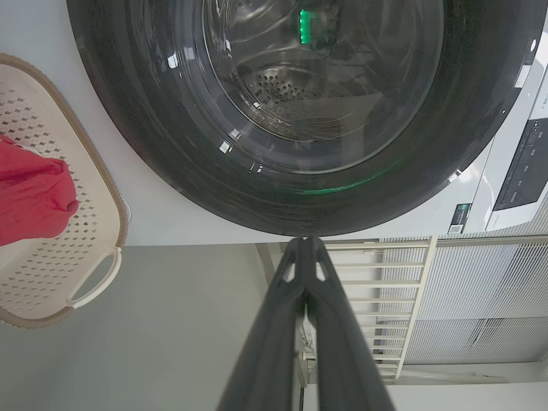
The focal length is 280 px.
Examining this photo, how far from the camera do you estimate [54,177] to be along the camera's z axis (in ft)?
1.04

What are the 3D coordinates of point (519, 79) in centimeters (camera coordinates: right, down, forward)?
(24.9, -12.8, 24.6)

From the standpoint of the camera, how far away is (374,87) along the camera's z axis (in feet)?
1.07

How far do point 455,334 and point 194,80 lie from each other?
7.947ft

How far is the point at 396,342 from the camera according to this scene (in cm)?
191.9

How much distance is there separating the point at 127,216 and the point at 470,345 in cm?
258.1

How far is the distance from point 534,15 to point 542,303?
2.23m

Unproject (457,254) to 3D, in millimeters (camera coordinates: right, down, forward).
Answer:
(1030, 277, 1455)

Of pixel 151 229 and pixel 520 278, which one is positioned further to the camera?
pixel 520 278

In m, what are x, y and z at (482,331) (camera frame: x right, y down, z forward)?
(1.535, 0.940, 1.879)

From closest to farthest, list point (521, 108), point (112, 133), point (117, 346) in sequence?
point (521, 108), point (112, 133), point (117, 346)

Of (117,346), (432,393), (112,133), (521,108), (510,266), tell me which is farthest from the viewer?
(432,393)

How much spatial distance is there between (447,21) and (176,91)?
304 mm

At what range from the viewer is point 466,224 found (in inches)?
16.12

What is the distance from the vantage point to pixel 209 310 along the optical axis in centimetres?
99.7

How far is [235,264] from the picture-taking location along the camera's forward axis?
49.33 inches

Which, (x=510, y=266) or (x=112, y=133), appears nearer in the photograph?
(x=112, y=133)

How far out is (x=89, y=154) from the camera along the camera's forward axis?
0.42 metres

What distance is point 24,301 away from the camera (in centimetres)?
35.8

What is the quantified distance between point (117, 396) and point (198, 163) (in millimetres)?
532

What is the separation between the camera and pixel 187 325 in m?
0.86

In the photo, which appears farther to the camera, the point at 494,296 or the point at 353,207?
the point at 494,296

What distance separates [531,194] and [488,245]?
51.90 inches
